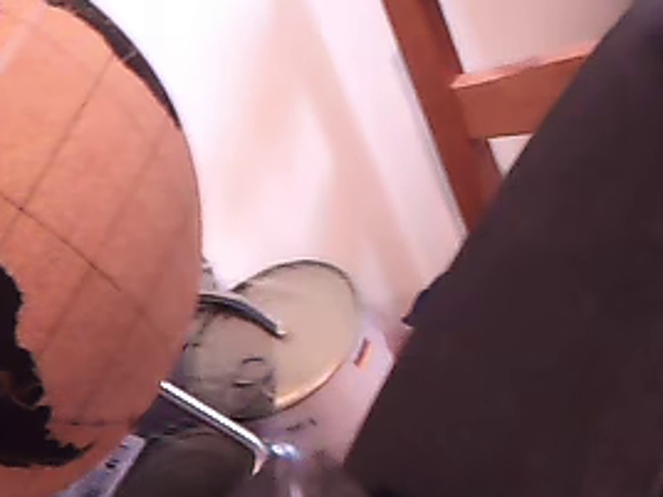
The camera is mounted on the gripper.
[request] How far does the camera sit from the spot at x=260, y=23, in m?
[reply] About 0.826m.
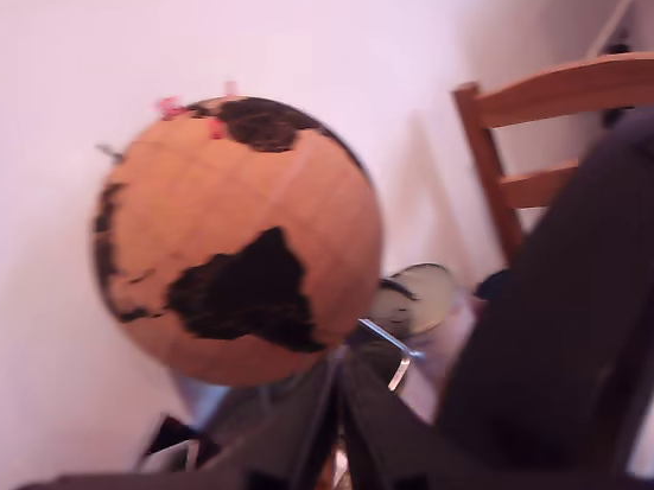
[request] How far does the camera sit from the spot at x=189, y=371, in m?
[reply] About 0.426m.
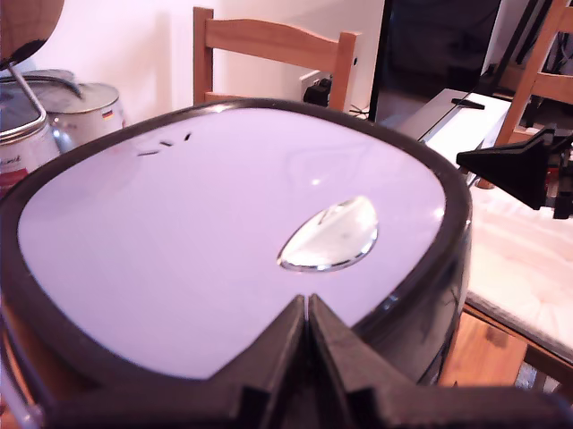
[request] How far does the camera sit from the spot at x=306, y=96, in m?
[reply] About 1.360m.
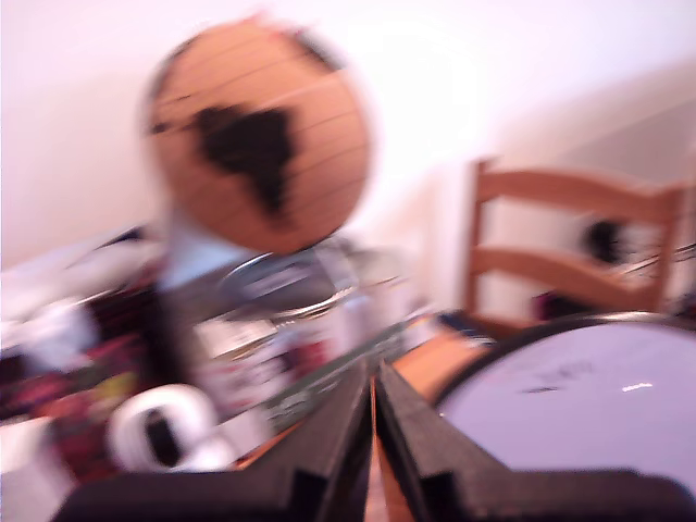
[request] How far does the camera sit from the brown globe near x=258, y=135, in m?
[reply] About 0.449m.
